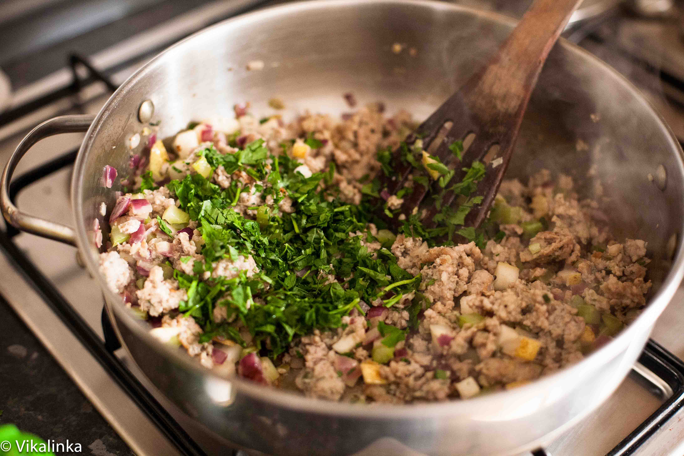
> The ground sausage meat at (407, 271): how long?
24.8cm.
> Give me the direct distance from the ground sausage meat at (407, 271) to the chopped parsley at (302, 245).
5.1cm.
